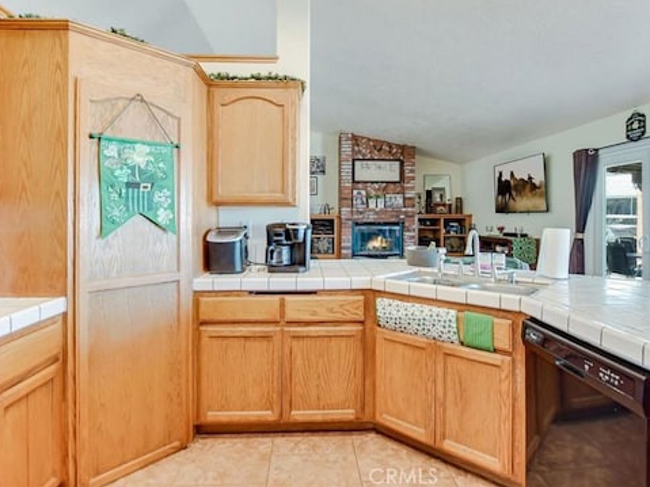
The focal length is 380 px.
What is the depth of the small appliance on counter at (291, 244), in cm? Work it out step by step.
Edges: (288, 222), (288, 272)
Real span ~ 30.9 cm
Span in pixels = 272 - 222 = 50 px
Distance from the camera = focal length * real span / span in pixels = 380 * 30.9 / 50 = 234.8 cm
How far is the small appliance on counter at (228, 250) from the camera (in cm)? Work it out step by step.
Edges: (226, 226), (226, 274)
Real span ~ 28.5 cm
Span in pixels = 274 - 226 = 48 px
Distance from the camera = focal length * real span / span in pixels = 380 * 28.5 / 48 = 225.6 cm
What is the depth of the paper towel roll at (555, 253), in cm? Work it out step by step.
Edges: (555, 227), (552, 279)
Real span ~ 27.1 cm
Span in pixels = sqrt((555 - 552)**2 + (279 - 227)**2) = 52 px
Distance from the camera = focal length * real span / span in pixels = 380 * 27.1 / 52 = 198.0 cm
